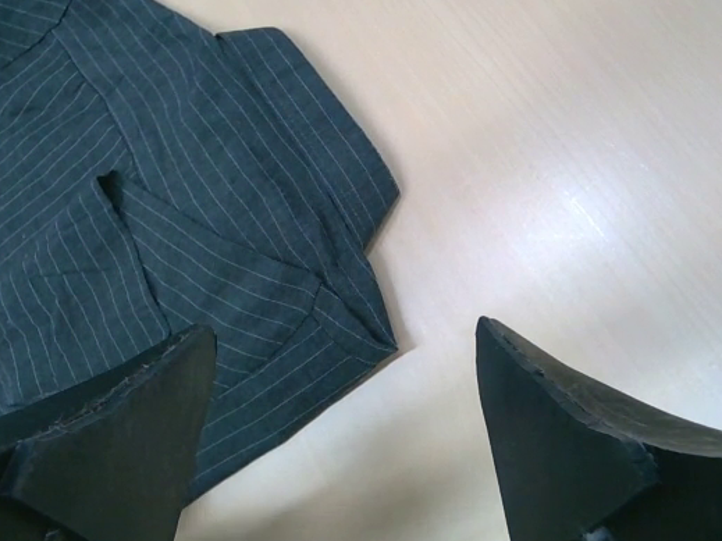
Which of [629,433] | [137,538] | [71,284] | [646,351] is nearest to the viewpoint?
[629,433]

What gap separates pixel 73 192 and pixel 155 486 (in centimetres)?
34.3

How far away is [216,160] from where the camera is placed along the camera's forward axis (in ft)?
1.127

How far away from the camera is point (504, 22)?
0.308m

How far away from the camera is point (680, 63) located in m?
0.279

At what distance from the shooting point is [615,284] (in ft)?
0.902

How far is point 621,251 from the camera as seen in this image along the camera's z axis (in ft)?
0.905

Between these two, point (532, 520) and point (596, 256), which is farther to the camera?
point (596, 256)

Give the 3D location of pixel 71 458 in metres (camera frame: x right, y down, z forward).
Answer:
(-0.041, 0.027, 0.078)

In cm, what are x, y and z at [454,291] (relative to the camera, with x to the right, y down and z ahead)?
(5.1, 1.1, 30.0)

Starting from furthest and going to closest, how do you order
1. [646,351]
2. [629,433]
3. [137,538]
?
[646,351] > [137,538] > [629,433]

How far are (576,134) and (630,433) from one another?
24.6cm

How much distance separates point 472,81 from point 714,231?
0.147 m

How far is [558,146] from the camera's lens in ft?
0.954

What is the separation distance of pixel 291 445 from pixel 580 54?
272mm

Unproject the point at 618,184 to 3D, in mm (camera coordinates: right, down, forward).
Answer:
(132, -44, 280)

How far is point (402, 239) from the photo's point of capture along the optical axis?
312 mm

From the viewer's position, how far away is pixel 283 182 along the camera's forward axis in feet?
1.080

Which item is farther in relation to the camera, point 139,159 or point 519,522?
point 139,159

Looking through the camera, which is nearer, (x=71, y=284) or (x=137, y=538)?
(x=137, y=538)

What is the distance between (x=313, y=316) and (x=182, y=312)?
91 millimetres

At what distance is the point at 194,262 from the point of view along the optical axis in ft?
1.114

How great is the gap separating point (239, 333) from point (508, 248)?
0.529 ft
